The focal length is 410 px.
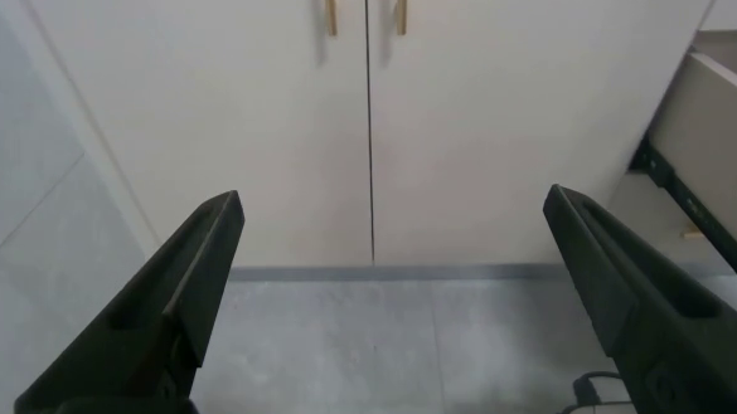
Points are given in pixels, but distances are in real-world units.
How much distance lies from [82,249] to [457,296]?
0.701 meters

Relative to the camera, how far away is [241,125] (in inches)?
23.22

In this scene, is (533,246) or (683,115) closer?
(683,115)

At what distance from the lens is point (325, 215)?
2.351ft

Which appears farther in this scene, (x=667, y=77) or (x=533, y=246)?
(x=533, y=246)

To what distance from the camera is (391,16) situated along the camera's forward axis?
0.489m

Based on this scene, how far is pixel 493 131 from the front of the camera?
1.965 feet

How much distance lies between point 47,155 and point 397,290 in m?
0.668

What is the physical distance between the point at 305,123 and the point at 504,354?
567 millimetres

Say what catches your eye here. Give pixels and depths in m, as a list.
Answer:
- cabinet doors [360, 102]: 0.566 m

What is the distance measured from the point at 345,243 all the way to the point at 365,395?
0.277m

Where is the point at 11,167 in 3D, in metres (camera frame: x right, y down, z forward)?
(-0.434, -0.047, 0.489)

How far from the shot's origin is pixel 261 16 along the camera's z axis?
48.8cm

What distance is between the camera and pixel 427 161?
63.6 cm

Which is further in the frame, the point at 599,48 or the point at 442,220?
the point at 442,220

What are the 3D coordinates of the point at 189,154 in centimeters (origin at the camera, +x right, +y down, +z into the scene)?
(-27.3, -8.0, 62.3)

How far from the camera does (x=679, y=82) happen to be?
55.7 centimetres

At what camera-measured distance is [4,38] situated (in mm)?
483
